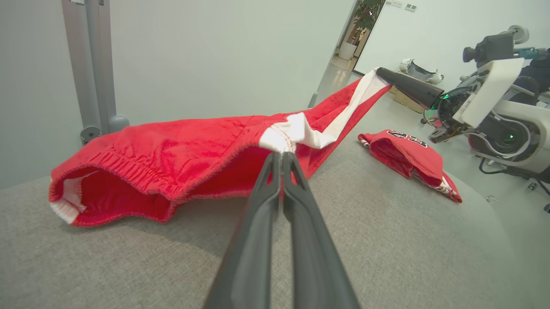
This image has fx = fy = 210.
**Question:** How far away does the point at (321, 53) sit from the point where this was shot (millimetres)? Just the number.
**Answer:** 1014

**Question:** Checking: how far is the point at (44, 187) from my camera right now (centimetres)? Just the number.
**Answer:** 17.9

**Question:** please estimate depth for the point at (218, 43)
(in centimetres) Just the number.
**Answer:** 57.6

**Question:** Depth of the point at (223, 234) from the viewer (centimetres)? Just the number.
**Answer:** 17.8

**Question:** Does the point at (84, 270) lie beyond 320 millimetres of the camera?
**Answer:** No.

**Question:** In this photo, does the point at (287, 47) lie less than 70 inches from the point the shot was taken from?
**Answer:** Yes.

